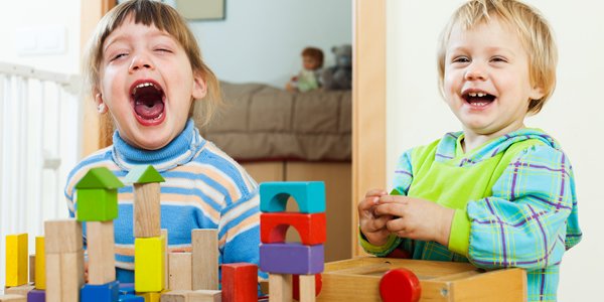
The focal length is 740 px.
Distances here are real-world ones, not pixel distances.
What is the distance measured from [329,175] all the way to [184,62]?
172 centimetres

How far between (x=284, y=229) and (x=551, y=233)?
0.39 meters

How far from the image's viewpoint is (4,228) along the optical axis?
2.00m

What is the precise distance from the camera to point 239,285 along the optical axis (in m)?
0.84

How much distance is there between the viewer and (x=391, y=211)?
1.02 metres

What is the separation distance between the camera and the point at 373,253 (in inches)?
46.3

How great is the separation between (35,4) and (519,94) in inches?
72.1

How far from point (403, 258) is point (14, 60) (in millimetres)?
1774

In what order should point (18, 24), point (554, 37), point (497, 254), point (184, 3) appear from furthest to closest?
point (184, 3), point (18, 24), point (554, 37), point (497, 254)

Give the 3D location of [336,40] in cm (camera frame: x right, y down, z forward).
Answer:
(19, -61, 412)

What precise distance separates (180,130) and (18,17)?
1455mm

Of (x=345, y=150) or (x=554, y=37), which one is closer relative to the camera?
(x=554, y=37)

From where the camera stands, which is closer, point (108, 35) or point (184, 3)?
point (108, 35)

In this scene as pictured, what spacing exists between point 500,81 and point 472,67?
0.15 feet

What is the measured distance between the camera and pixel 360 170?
78.2 inches

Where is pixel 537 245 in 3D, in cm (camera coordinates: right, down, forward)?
(30, 12, 96)

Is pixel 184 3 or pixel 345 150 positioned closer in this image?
pixel 345 150

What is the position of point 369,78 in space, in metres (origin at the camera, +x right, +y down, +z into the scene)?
(0.18, -0.19, 1.97)

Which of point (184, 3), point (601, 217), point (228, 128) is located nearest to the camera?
point (601, 217)

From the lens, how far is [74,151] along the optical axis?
234 cm

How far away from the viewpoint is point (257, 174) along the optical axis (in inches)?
121

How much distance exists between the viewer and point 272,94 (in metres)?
3.06

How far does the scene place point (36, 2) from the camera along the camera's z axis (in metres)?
2.45
